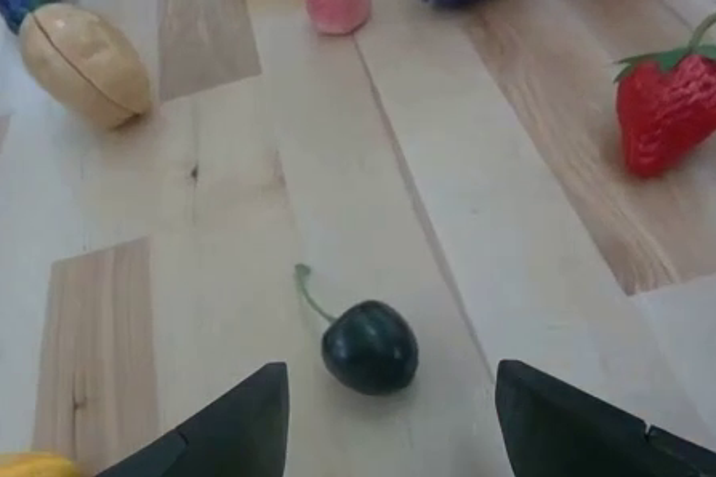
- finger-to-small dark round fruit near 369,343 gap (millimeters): 22
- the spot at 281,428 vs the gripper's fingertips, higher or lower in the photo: lower
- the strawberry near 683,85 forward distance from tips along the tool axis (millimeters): 64
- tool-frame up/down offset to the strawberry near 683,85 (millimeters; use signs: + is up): +59
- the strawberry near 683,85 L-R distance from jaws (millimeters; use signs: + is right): +86
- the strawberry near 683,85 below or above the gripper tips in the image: above
